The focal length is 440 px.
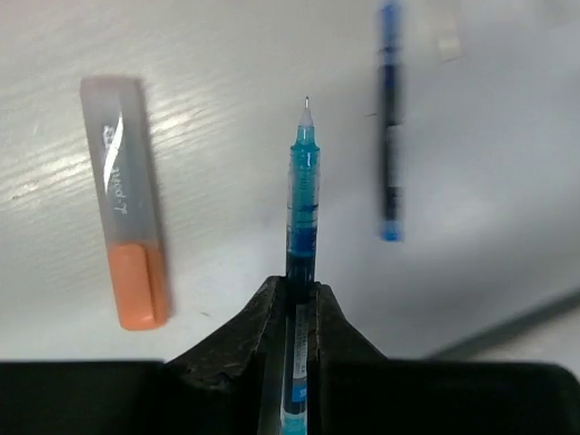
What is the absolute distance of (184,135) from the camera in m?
0.20

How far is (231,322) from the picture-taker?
10.3cm

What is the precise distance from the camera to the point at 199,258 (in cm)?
21.4

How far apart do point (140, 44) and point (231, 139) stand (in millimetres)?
53

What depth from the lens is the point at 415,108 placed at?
204 mm

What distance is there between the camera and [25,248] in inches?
8.16

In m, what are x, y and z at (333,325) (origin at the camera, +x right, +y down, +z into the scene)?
(0.010, 0.025, 0.100)

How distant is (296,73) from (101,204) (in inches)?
4.06

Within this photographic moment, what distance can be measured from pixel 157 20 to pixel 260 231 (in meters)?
0.10

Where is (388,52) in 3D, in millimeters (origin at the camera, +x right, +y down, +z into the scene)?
(44, -74, 198)

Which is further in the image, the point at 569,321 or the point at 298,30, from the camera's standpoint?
the point at 569,321

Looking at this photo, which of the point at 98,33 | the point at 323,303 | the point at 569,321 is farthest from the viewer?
the point at 569,321

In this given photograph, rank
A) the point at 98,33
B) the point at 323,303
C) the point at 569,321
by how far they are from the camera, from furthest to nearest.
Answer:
the point at 569,321
the point at 98,33
the point at 323,303

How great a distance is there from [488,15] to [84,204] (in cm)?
20.2

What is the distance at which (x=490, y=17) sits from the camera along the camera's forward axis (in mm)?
198

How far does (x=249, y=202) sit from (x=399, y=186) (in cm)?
7.2

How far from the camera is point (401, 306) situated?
0.743 feet

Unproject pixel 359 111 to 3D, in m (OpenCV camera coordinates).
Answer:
(0.032, -0.048, 0.203)

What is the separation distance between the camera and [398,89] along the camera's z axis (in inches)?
7.94

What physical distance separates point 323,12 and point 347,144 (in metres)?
0.06

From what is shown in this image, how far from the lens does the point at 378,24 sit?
196 mm

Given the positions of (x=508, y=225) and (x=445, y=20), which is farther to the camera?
(x=508, y=225)

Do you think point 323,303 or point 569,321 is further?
point 569,321
